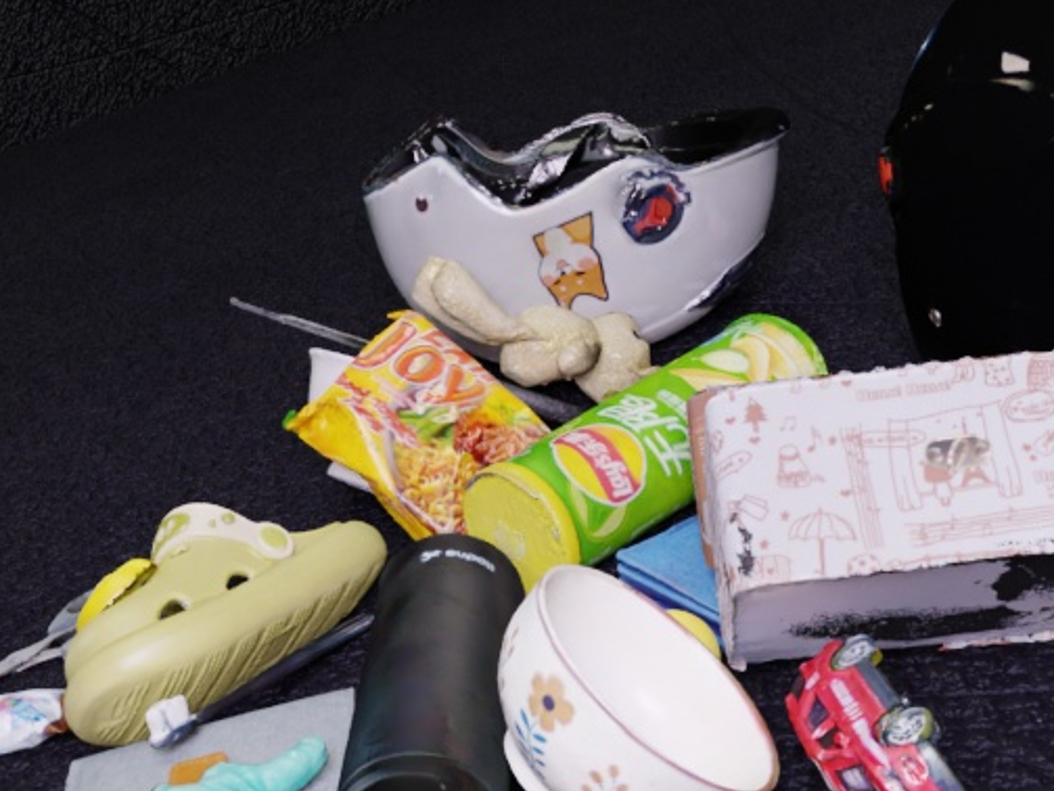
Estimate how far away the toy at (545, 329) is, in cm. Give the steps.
Opposite edges: (409, 294), (651, 370)
Actual span across the line of sight ≈ 14.9 cm
Span in pixels = √((651 − 409)² + (370 − 294)²) = 254 px
Focal length ≈ 1920 px
Distance from the camera = focal length × actual span / span in pixels = 1920 × 14.9 / 254 = 112.6 cm
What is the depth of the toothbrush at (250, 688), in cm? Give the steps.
Opposite edges: (149, 727), (373, 615)
Actual span across the line of sight ≈ 11.5 cm
Span in pixels = √((373 − 149)² + (727 − 615)²) = 250 px
Distance from the camera = focal length × actual span / span in pixels = 1920 × 11.5 / 250 = 88.3 cm
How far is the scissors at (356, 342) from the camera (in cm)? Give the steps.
Opposite edges: (227, 301), (575, 412)
Actual span across the line of sight ≈ 21.3 cm
Span in pixels = √((575 − 227)² + (412 − 301)²) = 365 px
Distance from the camera = focal length × actual span / span in pixels = 1920 × 21.3 / 365 = 112.0 cm
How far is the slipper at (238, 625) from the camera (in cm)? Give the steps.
Opposite edges: (64, 720), (376, 528)
Actual span across the line of sight ≈ 17.3 cm
Span in pixels = √((376 − 64)² + (720 − 528)²) = 366 px
Distance from the camera = focal length × actual span / span in pixels = 1920 × 17.3 / 366 = 90.8 cm
